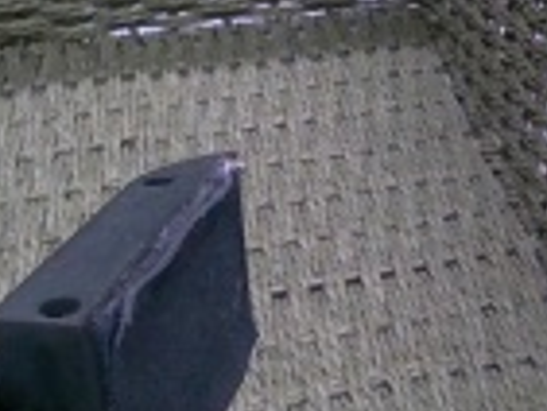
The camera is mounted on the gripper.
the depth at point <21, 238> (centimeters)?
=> 32.5 cm
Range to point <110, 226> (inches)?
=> 3.7 in
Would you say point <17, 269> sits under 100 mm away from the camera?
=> No
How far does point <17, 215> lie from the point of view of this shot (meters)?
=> 0.335 m
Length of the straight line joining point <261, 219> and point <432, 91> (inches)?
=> 4.2 in
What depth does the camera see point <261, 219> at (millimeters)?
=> 321 mm
